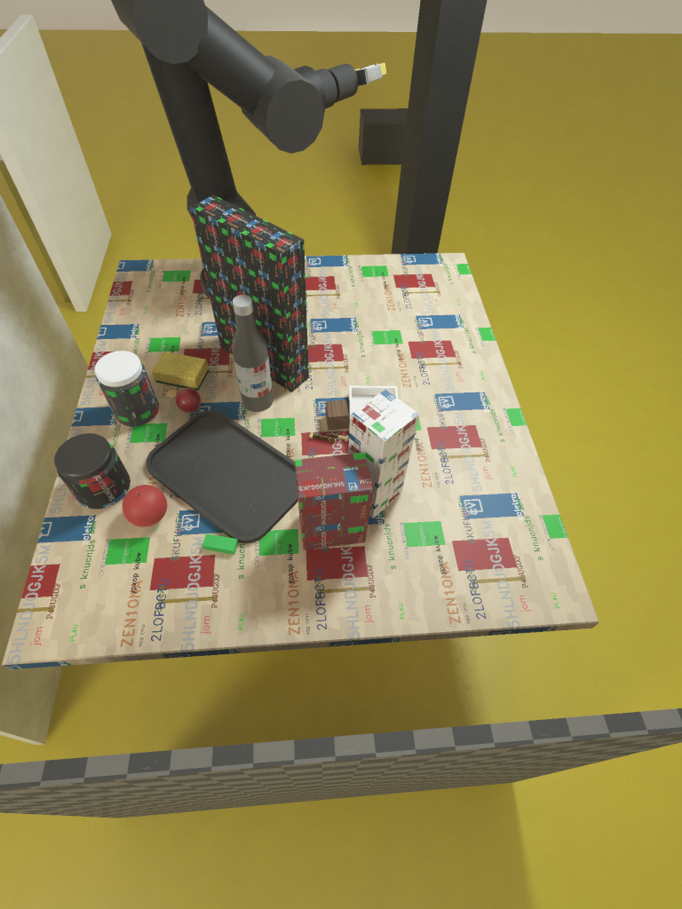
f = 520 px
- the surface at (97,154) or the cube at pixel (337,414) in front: The cube at pixel (337,414).
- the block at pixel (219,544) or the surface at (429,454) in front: The block at pixel (219,544).
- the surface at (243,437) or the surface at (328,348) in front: The surface at (243,437).
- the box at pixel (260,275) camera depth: 83 centimeters.
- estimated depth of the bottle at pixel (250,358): 87 centimeters.
